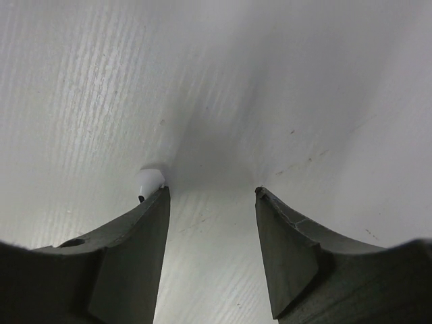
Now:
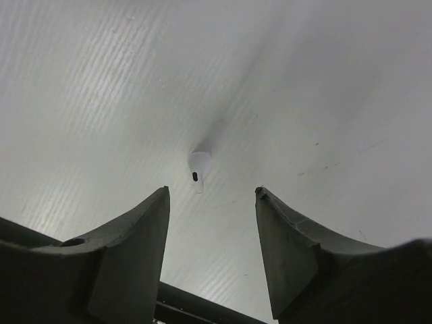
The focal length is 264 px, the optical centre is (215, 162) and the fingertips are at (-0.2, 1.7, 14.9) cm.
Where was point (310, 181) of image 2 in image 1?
[293, 180]
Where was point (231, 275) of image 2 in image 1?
[221, 307]
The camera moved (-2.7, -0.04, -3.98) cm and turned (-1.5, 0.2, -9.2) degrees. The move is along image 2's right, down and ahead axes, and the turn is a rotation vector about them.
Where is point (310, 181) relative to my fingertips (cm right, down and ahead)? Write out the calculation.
Same point in image 1: (293, 180)
Lens distortion: small
Corrected for the turn = (293, 180) rotated by (1.5, -0.2, 9.2) degrees = (289, 185)
Disparity in x = 289 - 310 = -21 px
Pixels from centre = 289 - 215 = 74 px
Depth = (focal length · move right - pixels from centre · move ahead) / disparity = (264 · (-2.7) - 74 · (-3.98)) / (-21) = (-712.8 - (-294.52)) / (-21) = -418.28 / (-21) = 19.9 cm
Right of the camera = (x - centre x) · depth / focal length = (310 - 215) · 19.9 / 264 = 7.2 cm
Down from the camera = (y - centre y) · depth / focal length = (181 - 162) · 19.9 / 264 = 1.4 cm
Offset = (right, down, depth) - fingertips = (7.2, 1.4, 19.9) - (-0.2, 1.7, 14.9) = (7.4, -0.3, 5.0) cm
Would closing now pinch that exact spot? no
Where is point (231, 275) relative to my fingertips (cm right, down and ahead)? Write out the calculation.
Same point in image 1: (221, 307)
Lens distortion: small
Corrected for the turn = (221, 307) rotated by (1.5, -0.2, 9.2) degrees = (198, 297)
Disparity in x = 198 - 231 = -33 px
Pixels from centre = 198 - 215 = -17 px
Depth = (focal length · move right - pixels from centre · move ahead) / disparity = (264 · (-2.7) - (-17) · (-3.98)) / (-33) = (-712.8 - 67.66) / (-33) = -780.46 / (-33) = 23.7 cm
Right of the camera = (x - centre x) · depth / focal length = (231 - 215) · 23.7 / 264 = 1.4 cm
Down from the camera = (y - centre y) · depth / focal length = (275 - 162) · 23.7 / 264 = 10.1 cm
Offset = (right, down, depth) - fingertips = (1.4, 10.1, 23.7) - (-0.2, 1.7, 14.9) = (1.6, 8.4, 8.8) cm
Would closing now pinch that exact spot? no
